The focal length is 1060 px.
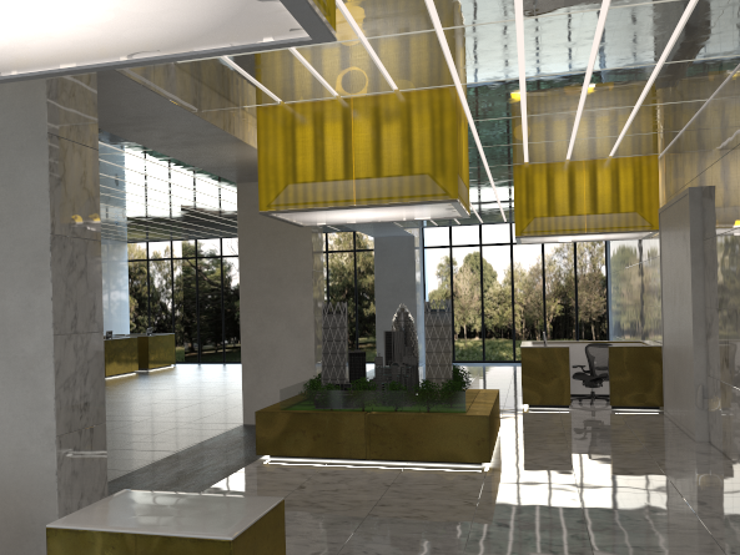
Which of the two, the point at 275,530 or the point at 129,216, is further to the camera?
the point at 129,216

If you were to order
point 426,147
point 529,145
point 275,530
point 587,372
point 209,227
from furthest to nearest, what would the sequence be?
point 209,227 → point 587,372 → point 529,145 → point 426,147 → point 275,530

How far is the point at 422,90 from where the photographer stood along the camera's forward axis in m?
17.6

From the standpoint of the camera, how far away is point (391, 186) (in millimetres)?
17628

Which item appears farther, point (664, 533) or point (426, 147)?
point (426, 147)

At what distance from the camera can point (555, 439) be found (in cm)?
2170

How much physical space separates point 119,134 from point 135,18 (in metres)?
11.1

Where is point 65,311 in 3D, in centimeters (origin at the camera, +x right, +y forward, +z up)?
(-297, 1039, -33)

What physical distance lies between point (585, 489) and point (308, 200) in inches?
232

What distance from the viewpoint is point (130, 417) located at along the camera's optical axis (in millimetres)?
25234

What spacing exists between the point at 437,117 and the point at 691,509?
261 inches

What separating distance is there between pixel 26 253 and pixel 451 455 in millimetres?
9359

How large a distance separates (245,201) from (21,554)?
576 inches

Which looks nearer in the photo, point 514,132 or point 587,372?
point 514,132

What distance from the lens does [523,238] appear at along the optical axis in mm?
29011

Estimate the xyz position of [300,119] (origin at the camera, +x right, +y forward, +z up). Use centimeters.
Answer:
(-111, 1783, 257)

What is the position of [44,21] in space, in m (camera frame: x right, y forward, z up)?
(-1.68, 5.51, 1.38)

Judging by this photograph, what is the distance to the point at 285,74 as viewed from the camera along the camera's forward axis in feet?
51.2

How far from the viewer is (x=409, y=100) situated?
57.8 ft

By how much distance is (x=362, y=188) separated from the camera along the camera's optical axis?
17678 mm

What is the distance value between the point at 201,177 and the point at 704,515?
15.8 metres

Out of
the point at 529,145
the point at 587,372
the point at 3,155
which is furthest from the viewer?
the point at 587,372

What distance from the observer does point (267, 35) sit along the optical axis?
6.28 metres
